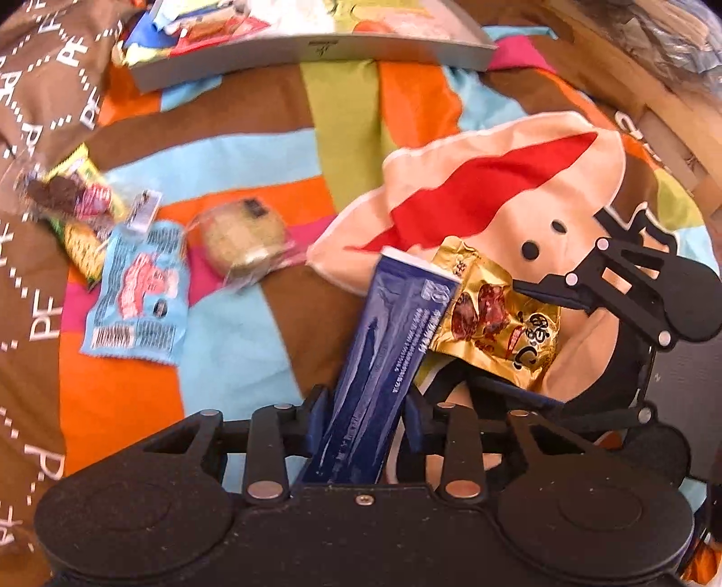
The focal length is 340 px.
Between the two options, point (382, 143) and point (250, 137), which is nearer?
point (250, 137)

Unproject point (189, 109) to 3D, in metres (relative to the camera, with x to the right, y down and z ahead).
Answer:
(-0.142, -0.164, 0.211)

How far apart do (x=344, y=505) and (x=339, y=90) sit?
11.22 inches

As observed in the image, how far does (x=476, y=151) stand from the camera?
0.258 m

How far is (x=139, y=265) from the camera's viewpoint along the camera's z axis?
0.549 feet

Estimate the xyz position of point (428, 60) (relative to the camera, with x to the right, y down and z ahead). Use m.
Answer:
(0.061, -0.242, 0.257)

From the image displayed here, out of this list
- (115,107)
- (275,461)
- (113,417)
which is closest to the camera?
(275,461)

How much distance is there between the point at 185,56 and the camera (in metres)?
0.182

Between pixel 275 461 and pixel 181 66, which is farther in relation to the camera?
pixel 181 66

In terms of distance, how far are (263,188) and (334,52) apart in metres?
0.143

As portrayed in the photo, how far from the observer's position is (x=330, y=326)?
0.177 meters

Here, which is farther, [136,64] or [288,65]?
[288,65]

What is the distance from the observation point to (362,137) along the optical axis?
9.66 inches

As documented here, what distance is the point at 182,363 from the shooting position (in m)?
0.159

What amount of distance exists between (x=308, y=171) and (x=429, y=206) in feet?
0.306

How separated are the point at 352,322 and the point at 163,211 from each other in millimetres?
149

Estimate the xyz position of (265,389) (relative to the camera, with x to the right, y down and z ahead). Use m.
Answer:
(-0.048, 0.038, 0.154)

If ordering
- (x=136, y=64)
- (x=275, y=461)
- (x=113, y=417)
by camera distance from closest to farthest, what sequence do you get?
(x=275, y=461) → (x=113, y=417) → (x=136, y=64)

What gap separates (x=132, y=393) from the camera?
0.458ft

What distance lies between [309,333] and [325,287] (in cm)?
2.9

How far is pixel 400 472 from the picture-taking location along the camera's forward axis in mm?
155

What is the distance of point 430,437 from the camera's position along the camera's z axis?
9.9cm

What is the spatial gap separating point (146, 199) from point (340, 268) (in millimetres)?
140
